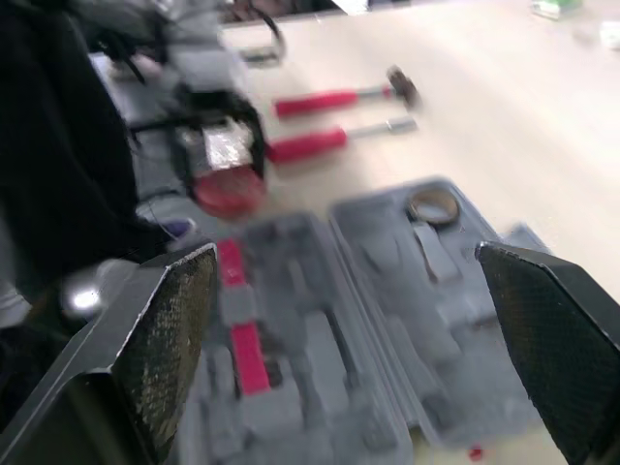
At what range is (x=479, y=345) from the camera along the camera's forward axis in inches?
9.64

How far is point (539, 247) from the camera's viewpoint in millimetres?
306

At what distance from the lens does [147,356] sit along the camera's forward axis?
6.2cm

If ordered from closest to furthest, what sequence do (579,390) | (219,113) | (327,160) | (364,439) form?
1. (579,390)
2. (364,439)
3. (219,113)
4. (327,160)

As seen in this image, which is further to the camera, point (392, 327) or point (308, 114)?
point (308, 114)

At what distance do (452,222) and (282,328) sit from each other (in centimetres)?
17.0

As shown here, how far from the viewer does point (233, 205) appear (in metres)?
0.318

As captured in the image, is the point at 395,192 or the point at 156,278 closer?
the point at 156,278

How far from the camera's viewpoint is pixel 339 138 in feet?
1.275

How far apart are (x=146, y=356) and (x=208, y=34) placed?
0.292 meters

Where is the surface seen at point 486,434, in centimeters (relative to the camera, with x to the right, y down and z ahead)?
(9.8, 11.2, 20.7)

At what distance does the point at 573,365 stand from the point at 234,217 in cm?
28.6

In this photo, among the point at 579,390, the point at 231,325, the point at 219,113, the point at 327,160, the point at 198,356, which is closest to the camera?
the point at 579,390

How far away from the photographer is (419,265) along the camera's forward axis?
29.3 cm

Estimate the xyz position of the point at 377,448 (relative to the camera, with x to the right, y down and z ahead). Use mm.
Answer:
(36, 116, 202)

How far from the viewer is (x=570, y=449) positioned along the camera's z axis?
0.066 m

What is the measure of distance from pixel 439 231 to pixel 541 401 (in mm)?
251

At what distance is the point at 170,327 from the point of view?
7.0 cm

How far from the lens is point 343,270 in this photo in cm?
28.2

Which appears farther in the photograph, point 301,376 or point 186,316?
point 301,376

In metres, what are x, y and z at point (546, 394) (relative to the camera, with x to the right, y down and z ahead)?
(0.046, 0.031, 0.072)

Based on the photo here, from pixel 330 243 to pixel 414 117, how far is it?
0.248m

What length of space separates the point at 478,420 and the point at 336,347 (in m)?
0.090
